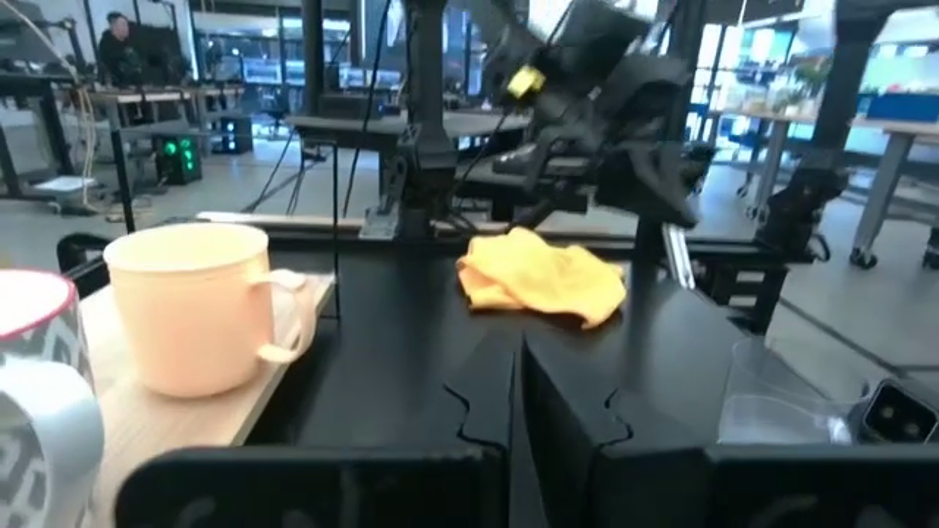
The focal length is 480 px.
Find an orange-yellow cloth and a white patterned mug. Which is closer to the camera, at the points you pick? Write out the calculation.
Orange-yellow cloth: at (520, 273), depth ≈ 53.6 cm
White patterned mug: at (50, 411), depth ≈ 14.4 cm
Comparison: 14.4 < 53.6
Closer to the camera: white patterned mug
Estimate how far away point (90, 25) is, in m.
3.42
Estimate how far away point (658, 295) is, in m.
0.58
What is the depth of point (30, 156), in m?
3.38
